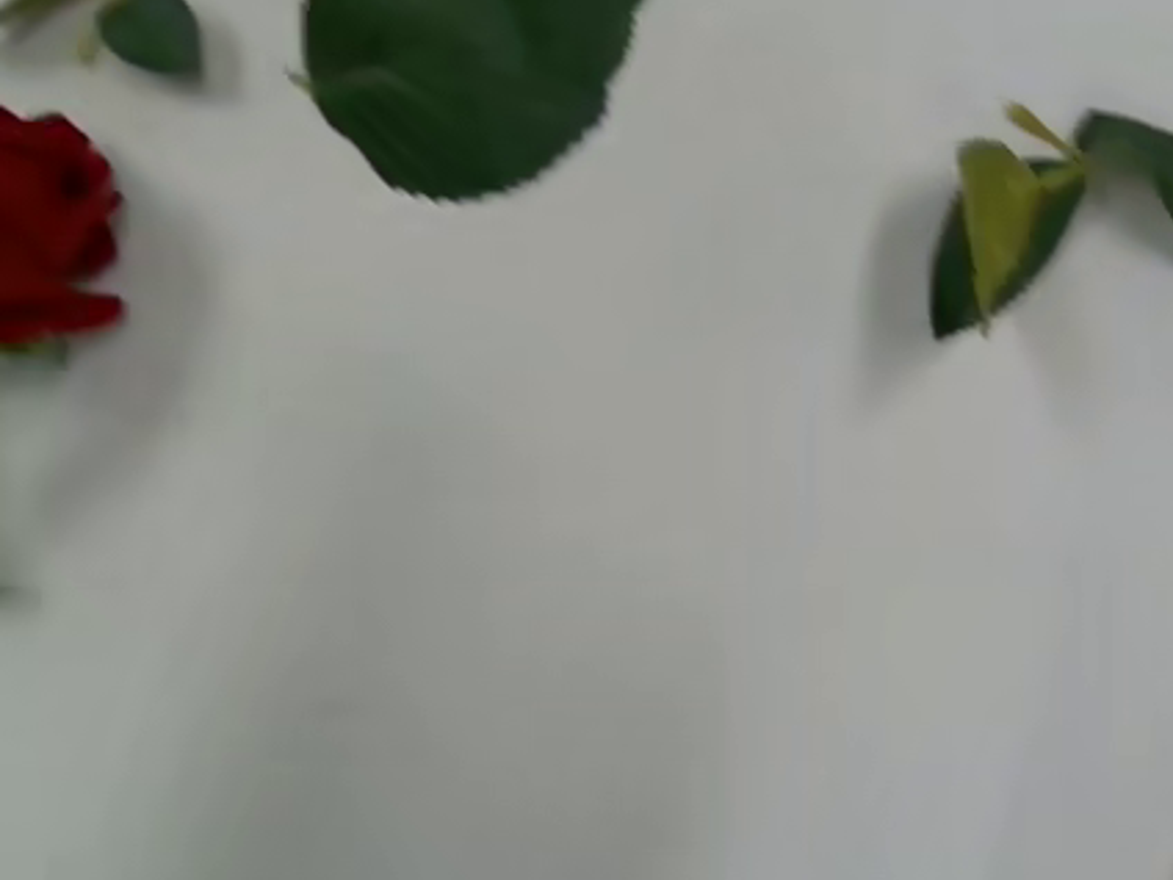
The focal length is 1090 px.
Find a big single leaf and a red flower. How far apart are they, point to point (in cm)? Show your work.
Big single leaf: at (460, 37), depth ≈ 31.2 cm
Red flower: at (45, 231), depth ≈ 30.5 cm
Gap in the image plane ≈ 12.9 cm
Depth gap = 31.2 − 30.5 = 0.7 cm
Straight-line distance = √(gap in the image plane² + depth gap²) = √(12.9² + 0.7²) = 12.9 cm
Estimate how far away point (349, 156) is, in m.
0.338
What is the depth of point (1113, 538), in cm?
28.3
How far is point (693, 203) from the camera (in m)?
0.317
